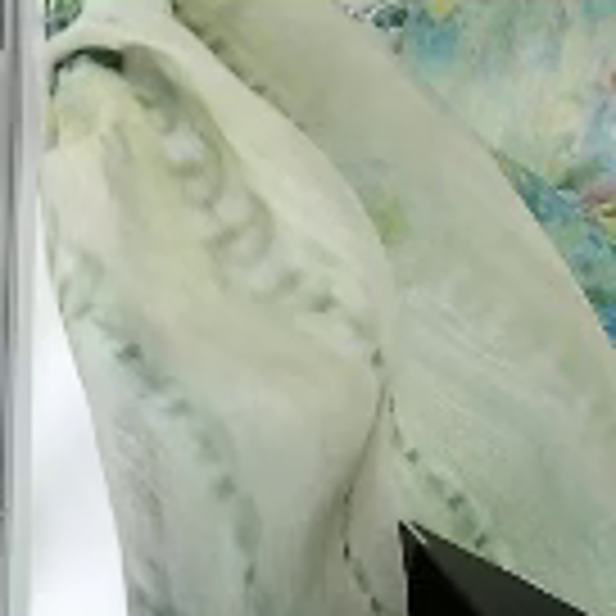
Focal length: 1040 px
Input: Can you tell how far the spot at column 11, row 337 is from the camera? Answer in m. Return JSON.
Output: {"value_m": 0.567}
Input: Can you tell how far the spot at column 47, row 364 is from the camera? Answer in m. Return JSON.
Output: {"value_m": 0.541}
Input: Can you tell how far the spot at column 6, row 70 is from the camera? Answer in m. Return JSON.
Output: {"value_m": 0.738}
Input: Can you tell how far the spot at column 29, row 514 is from the camera? Answer in m. Return JSON.
Output: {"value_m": 0.485}
Input: Can you tell how far the spot at column 24, row 609 is from the camera? Answer in m. Return JSON.
Output: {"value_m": 0.451}
Input: Can you tell how far the spot at column 29, row 351 is from the camera? Answer in m. Return JSON.
Output: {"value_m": 0.556}
